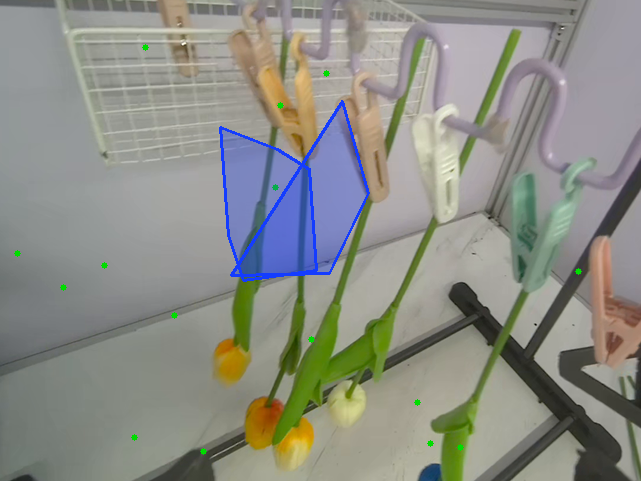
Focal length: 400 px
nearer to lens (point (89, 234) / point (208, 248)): Point (89, 234)
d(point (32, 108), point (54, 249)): 152 millimeters
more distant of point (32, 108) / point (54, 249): Point (54, 249)
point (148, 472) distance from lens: 454 millimeters
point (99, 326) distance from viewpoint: 588 millimeters
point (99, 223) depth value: 511 millimeters
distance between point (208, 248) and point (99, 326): 163 millimeters
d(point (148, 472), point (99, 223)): 259 millimeters
